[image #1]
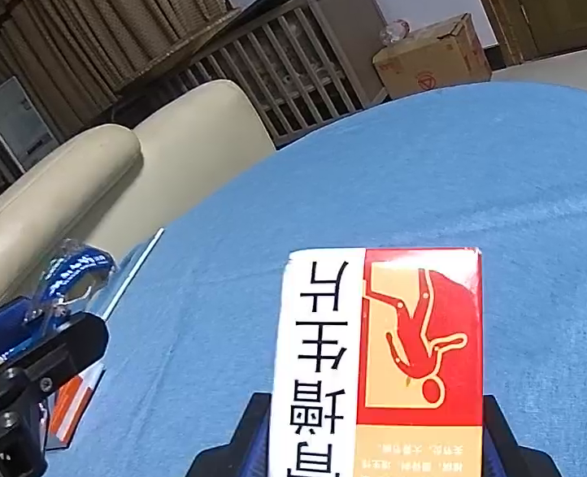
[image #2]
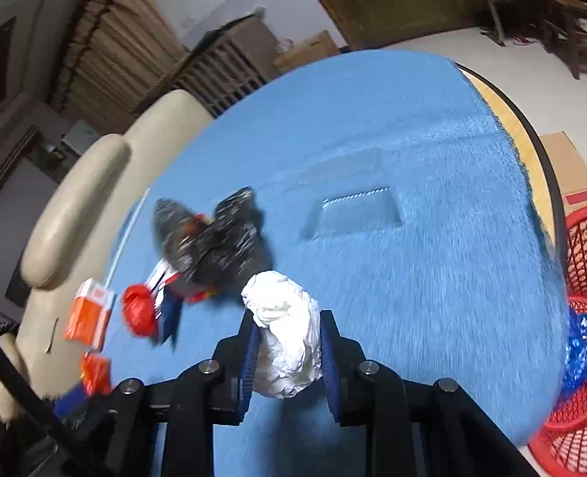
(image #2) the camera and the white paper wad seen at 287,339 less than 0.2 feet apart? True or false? False
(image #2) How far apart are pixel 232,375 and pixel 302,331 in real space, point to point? 0.1 feet
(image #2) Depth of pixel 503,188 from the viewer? 0.5 feet
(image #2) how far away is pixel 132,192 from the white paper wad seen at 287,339 2.7 feet
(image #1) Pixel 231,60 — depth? 8.1 feet
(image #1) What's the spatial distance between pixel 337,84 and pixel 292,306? 7.8 feet
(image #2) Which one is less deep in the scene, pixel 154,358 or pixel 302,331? Pixel 302,331
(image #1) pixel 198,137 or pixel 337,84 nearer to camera Pixel 198,137
